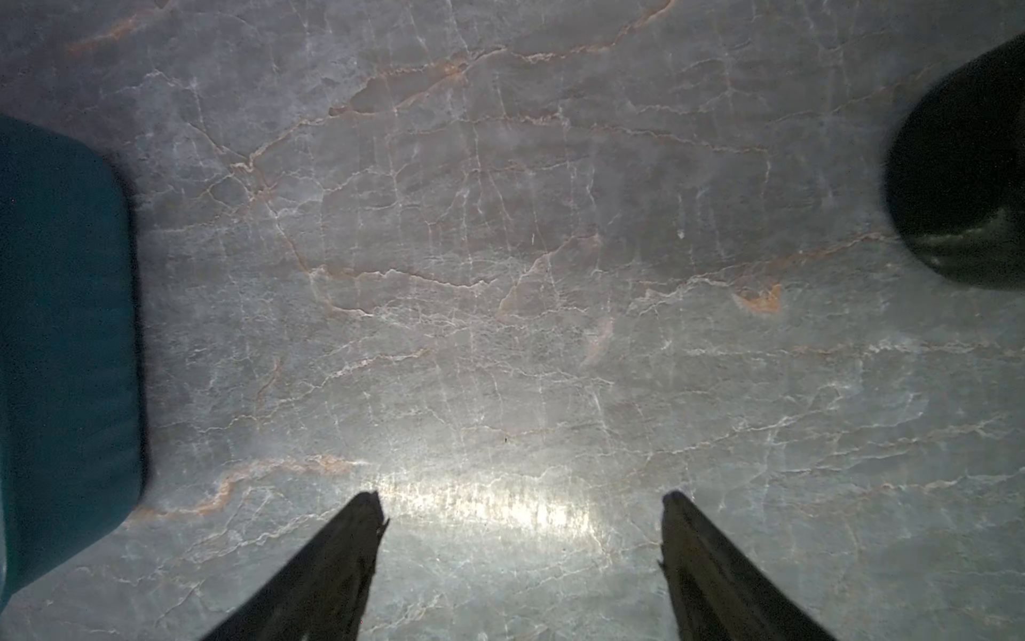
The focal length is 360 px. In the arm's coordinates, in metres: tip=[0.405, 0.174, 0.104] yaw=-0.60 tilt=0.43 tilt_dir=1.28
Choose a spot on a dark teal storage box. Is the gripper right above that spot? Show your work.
Dark teal storage box: pixel (97, 446)
Spot straight below the gripper: (541, 408)
Gap right in the image ≈ -0.239 m
Gap up in the image ≈ -0.024 m
Image right, in the arm's axes = (cos(yaw), sin(yaw)) = (cos(-0.60), sin(-0.60)) = (0.825, -0.565)
Image up, in the arm's axes = (-sin(yaw), cos(yaw)) = (0.565, 0.825)
Move = gap right * image right + gap up * image up = -0.239 * (0.825, -0.565) + (-0.024) * (0.565, 0.825) = (-0.211, 0.115) m
Goal = tip + move = (0.405, 0.174) + (-0.211, 0.115) = (0.194, 0.289) m
Length of the move = sqrt((-0.211)^2 + 0.115^2) = 0.240 m
Lined up (within 0.02 m)? 0.240 >= 0.02, so no
